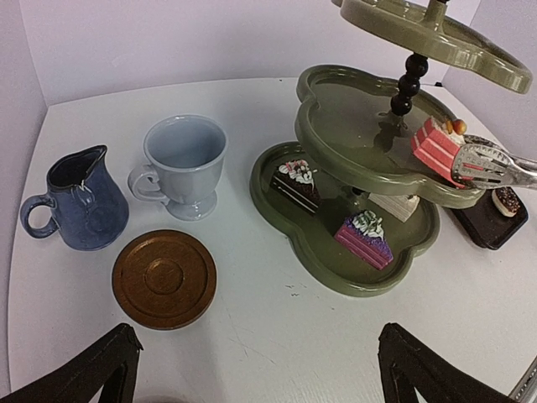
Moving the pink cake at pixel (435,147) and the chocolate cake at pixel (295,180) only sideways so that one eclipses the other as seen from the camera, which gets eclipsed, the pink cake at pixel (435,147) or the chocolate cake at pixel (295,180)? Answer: The chocolate cake.
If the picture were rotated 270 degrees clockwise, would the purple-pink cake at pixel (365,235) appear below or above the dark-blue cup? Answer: Above.
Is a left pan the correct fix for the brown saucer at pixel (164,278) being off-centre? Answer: Yes.
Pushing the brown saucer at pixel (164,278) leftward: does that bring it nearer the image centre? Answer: No.
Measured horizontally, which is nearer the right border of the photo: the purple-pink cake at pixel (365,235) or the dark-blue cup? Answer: The purple-pink cake.
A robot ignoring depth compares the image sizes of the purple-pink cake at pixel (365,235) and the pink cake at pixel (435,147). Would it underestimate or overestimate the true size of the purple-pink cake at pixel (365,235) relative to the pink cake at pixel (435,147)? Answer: Underestimate.
